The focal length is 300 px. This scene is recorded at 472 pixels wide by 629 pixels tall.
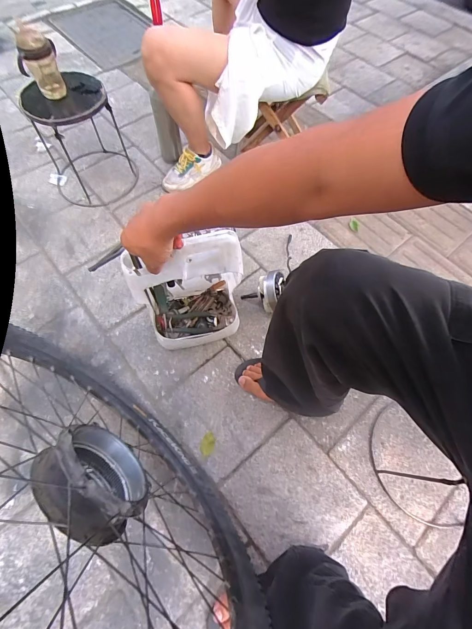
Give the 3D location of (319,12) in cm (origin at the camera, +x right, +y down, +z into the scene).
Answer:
(19.1, -69.4, 68.4)

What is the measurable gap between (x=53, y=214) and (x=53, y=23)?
116.9 cm

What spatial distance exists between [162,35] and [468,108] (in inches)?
28.13

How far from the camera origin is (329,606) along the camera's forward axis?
0.364 meters

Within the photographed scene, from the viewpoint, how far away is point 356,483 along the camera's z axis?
27.43 inches

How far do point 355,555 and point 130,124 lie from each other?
5.102ft

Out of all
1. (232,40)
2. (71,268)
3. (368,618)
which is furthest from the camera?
(71,268)

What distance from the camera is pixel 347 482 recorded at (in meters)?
0.696

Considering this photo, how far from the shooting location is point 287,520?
665mm

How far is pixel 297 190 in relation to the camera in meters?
0.304

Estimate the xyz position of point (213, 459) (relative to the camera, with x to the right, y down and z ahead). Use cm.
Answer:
(-5.3, 34.6, 71.0)

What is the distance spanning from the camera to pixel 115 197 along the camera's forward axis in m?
1.014

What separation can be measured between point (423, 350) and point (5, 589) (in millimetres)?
881

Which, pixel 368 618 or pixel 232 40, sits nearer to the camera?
pixel 368 618

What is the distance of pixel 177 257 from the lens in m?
0.554

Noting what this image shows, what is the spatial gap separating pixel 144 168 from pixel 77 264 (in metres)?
0.456

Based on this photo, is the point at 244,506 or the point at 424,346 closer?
the point at 424,346

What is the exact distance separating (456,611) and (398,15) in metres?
2.411

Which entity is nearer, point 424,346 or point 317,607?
point 424,346

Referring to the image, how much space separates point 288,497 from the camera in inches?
26.92

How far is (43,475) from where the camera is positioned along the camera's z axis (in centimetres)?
35.5

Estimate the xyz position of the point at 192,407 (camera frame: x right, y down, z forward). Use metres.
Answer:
(-0.111, 0.237, 0.760)

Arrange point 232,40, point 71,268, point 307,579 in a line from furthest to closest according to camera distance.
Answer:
point 71,268, point 232,40, point 307,579
